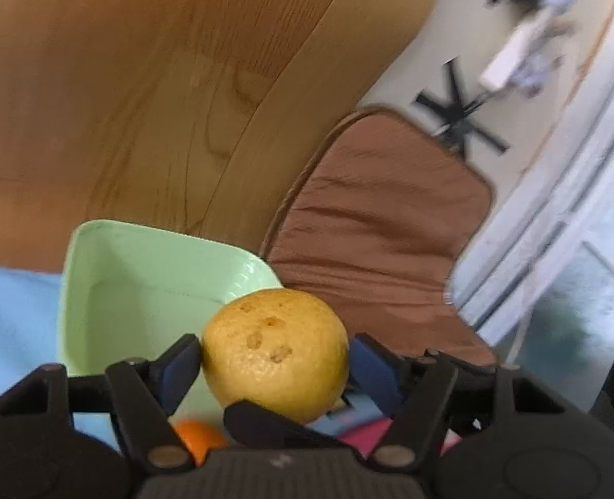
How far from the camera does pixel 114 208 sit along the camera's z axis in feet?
1.01

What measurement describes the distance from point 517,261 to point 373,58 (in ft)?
1.57

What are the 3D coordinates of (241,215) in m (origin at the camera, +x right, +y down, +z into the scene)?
(-0.065, -0.034, 0.377)

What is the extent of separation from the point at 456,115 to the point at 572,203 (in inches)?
11.93

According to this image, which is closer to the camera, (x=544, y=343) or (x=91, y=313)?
(x=91, y=313)

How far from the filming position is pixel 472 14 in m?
0.33

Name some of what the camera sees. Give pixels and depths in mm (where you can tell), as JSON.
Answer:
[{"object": "pale green tray", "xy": [87, 290], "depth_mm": 255}, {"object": "yellow citrus fruit", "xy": [277, 352], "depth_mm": 128}, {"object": "small orange", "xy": [202, 440]}, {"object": "brown cushioned seat", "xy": [375, 218], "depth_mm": 434}, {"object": "wooden table", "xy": [66, 79], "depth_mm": 210}]

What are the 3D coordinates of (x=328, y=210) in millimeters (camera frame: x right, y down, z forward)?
(23, -41, 399)

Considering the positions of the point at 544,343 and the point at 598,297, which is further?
the point at 544,343

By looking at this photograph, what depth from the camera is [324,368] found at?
0.430 ft

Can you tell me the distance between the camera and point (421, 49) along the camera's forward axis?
336 mm

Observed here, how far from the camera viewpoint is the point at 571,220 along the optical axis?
51.5 cm

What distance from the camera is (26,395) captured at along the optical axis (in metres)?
0.07

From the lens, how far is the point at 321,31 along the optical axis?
10.29 inches

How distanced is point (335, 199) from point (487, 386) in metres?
0.32

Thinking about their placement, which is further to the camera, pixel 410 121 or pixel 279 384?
pixel 410 121

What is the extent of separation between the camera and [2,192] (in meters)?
0.24

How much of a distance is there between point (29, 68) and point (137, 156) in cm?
11.9
